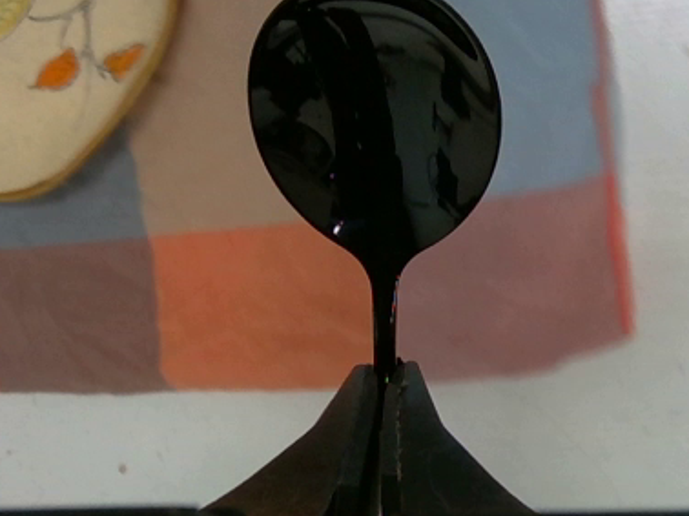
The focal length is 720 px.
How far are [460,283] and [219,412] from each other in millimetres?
140

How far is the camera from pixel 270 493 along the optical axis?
0.261 ft

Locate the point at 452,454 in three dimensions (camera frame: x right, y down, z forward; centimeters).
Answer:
(1.4, 2.5, 9.0)

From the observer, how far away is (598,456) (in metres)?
0.29

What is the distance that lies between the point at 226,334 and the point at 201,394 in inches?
1.65

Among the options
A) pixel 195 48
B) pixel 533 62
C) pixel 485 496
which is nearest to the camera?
pixel 485 496

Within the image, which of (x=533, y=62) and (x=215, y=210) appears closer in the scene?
(x=533, y=62)

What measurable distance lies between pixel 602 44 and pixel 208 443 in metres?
0.25

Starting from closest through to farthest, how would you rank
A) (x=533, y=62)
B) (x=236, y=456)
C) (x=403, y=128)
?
(x=403, y=128) < (x=533, y=62) < (x=236, y=456)

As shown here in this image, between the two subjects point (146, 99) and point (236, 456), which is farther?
point (236, 456)

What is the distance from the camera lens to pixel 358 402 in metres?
0.11

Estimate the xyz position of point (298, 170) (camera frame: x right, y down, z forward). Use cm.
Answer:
(-0.8, -1.5, 12.9)

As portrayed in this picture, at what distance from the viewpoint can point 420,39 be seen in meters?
0.12

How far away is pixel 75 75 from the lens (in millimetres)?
328

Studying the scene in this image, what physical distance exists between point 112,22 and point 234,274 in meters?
0.12

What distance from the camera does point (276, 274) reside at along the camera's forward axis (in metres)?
0.32

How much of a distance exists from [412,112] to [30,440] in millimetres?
348

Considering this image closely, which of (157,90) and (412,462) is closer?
(412,462)

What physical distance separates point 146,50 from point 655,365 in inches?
9.59

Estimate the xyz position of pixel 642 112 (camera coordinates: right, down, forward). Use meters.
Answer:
(0.111, -0.055, 0.262)

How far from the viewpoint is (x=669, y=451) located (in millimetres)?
281

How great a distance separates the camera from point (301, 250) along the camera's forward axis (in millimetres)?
309

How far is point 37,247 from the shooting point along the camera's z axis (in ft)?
1.17
